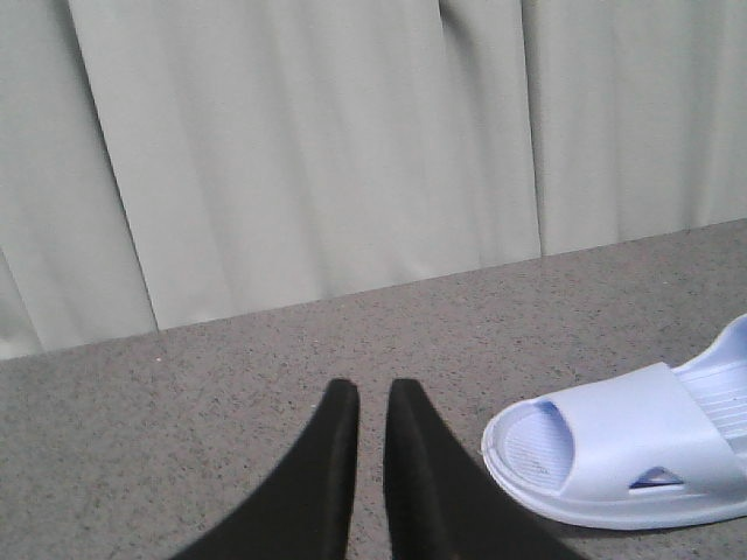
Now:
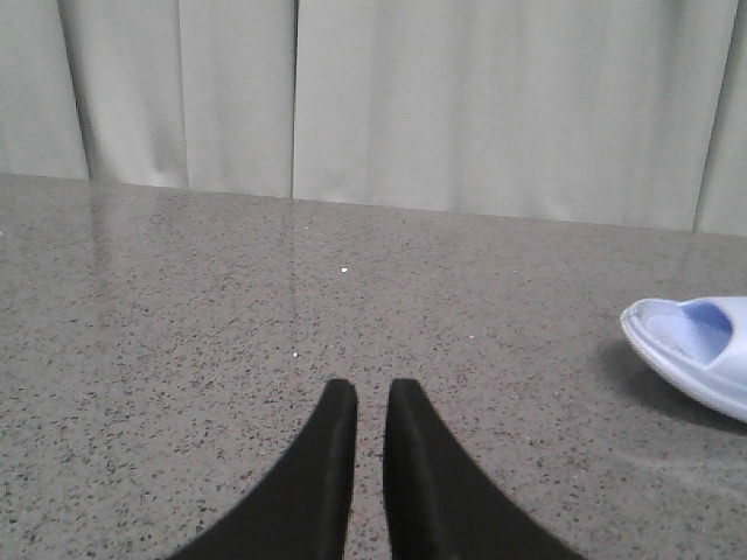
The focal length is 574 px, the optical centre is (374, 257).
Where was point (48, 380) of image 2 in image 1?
out of view
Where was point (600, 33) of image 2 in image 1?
[411, 109]
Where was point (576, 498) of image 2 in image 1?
out of view
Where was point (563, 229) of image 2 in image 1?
[429, 291]
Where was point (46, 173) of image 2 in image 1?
out of view
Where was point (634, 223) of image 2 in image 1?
[490, 264]
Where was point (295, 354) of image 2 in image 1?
out of view
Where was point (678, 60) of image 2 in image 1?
[487, 117]
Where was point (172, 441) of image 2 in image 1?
out of view
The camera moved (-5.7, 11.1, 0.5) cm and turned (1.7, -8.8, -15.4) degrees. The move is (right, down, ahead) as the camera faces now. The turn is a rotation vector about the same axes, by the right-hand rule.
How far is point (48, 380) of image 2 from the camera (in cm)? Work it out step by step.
Same point in image 1: out of view, so can't triangulate
Depth by eye: about 30.5 cm
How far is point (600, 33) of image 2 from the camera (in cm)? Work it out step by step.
Same point in image 1: (411, 109)
Lens distortion: small
Without the rotation = (411, 109) rotated by (-1.7, 8.8, 15.4) degrees = (536, 150)
Shift in y = 150 - 33 = 117 px
Pixels from centre = 150 - 257 = -107 px
Depth = (focal length * move down - pixels from centre * move ahead) / shift = (574 * 11.1 - (-107) * 0.5) / 117 = (6371.4 - (-53.5)) / 117 = 6424.9 / 117 = 54.9 cm
